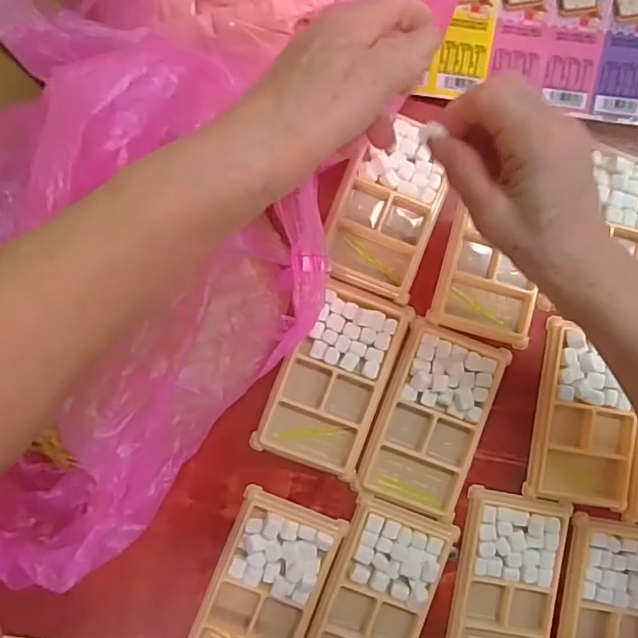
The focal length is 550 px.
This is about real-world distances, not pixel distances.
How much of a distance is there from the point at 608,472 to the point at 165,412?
1.089 feet

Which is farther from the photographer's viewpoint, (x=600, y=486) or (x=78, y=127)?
(x=600, y=486)

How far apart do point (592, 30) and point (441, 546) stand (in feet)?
1.31

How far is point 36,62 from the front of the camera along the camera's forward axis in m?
0.32

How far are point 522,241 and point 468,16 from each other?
0.24 metres

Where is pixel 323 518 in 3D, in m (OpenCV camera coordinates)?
(0.005, 0.150, 0.405)

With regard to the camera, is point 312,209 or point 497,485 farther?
point 497,485

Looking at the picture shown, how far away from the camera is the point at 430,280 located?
1.383 feet

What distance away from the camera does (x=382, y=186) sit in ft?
1.38

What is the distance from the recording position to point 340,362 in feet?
1.35

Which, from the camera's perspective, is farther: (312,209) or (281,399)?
(281,399)

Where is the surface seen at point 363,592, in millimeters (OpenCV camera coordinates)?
(35, 203, 395)

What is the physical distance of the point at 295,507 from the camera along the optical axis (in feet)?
1.33

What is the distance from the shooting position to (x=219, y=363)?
0.40 metres

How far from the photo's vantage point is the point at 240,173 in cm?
23.1

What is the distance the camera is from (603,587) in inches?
15.05

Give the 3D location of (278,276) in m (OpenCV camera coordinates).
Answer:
(-0.027, -0.030, 0.412)

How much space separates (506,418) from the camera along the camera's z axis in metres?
0.41

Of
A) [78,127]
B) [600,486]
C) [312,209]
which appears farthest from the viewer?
[600,486]

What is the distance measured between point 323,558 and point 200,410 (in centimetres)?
14.1

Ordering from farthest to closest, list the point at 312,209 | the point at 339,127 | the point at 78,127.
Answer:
the point at 312,209 > the point at 78,127 > the point at 339,127

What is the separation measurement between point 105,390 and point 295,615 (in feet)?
0.70
